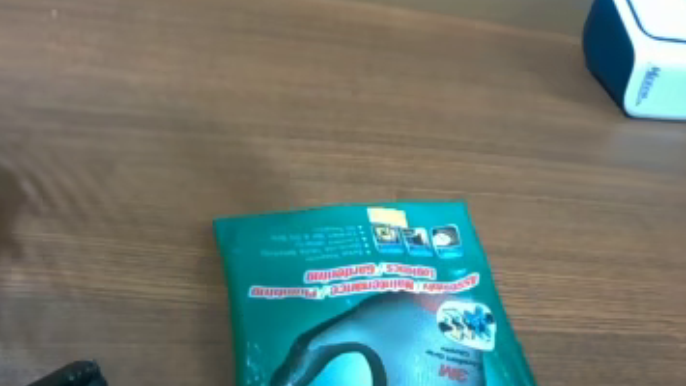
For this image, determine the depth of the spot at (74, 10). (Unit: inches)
19.9 in
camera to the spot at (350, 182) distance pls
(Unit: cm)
39.0 cm
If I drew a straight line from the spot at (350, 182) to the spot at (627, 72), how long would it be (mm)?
266 mm
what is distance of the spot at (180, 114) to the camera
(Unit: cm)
42.0 cm
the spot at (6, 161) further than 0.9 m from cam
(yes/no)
No
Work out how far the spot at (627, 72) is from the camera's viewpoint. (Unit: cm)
49.0 cm
